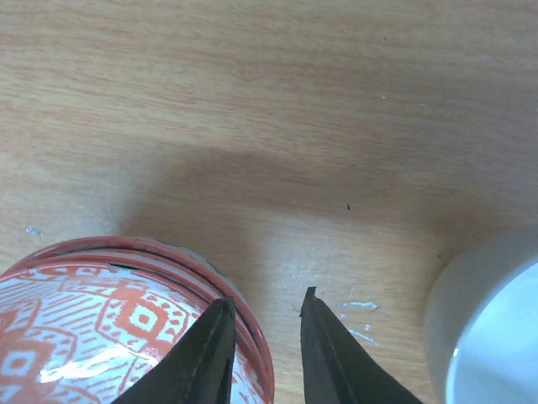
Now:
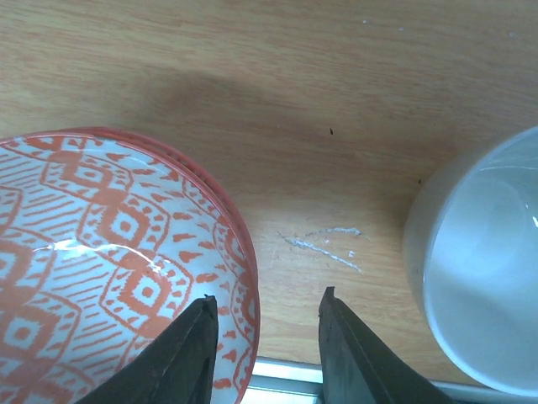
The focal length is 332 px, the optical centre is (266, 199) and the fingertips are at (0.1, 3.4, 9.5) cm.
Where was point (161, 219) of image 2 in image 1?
[180, 314]
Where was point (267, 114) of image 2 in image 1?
[283, 190]
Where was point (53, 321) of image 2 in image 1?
out of view
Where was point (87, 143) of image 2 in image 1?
[101, 271]
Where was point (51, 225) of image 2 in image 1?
[70, 320]
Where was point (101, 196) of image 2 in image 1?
[119, 293]
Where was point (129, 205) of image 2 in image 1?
[148, 300]
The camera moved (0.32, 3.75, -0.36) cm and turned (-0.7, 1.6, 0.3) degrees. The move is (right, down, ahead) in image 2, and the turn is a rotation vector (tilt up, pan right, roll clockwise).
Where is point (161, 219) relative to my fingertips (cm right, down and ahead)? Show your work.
In image 1: (180, 314)
Lens distortion: small
Without the rotation = (180, 314) rotated by (0.7, -1.6, -0.3) degrees = (171, 311)
Disparity in y = 311 - 219 = 92 px
Pixels from centre = 311 - 199 = 112 px
Depth = (focal length · move down - pixels from centre · move ahead) / disparity = (332 · 3.75 - 112 · (-0.36)) / 92 = (1245 - (-40.32)) / 92 = 1285.32 / 92 = 14.0 cm
Right of the camera = (x - centre x) · depth / focal length = (161 - 266) · 14.0 / 332 = -4.4 cm
Down from the camera = (y - centre y) · depth / focal length = (219 - 199) · 14.0 / 332 = 0.8 cm
Offset = (right, down, depth) - fingertips = (-4.4, 0.8, 14.0) - (0.1, 3.4, 9.5) = (-4.5, -2.6, 4.5) cm
Would the fingertips close on that exact spot? no
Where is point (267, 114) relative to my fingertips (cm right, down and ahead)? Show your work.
In image 1: (283, 190)
Lens distortion: small
Without the rotation = (283, 190) rotated by (0.7, -1.6, -0.3) degrees = (274, 186)
Disparity in y = 186 - 114 = 72 px
Pixels from centre = 186 - 199 = -13 px
Depth = (focal length · move down - pixels from centre · move ahead) / disparity = (332 · 3.75 - (-13) · (-0.36)) / 72 = (1245 - 4.68) / 72 = 1240.32 / 72 = 17.2 cm
Right of the camera = (x - centre x) · depth / focal length = (267 - 266) · 17.2 / 332 = 0.1 cm
Down from the camera = (y - centre y) · depth / focal length = (114 - 199) · 17.2 / 332 = -4.4 cm
Offset = (right, down, depth) - fingertips = (0.1, -4.4, 17.2) - (0.1, 3.4, 9.5) = (0.0, -7.8, 7.7) cm
Would the fingertips close on that exact spot? no
